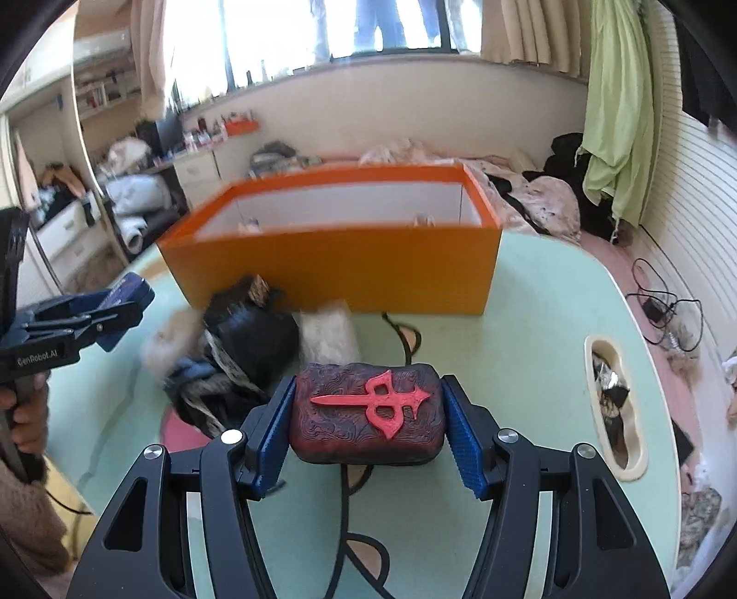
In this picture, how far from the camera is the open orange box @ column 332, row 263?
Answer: Approx. 16.1 cm
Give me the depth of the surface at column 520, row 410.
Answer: Approx. 12.7 cm
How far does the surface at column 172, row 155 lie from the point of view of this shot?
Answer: Approx. 129.3 cm
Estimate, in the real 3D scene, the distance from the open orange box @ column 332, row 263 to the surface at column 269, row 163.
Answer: Approx. 151.5 cm
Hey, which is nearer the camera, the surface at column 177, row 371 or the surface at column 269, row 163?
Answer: The surface at column 177, row 371
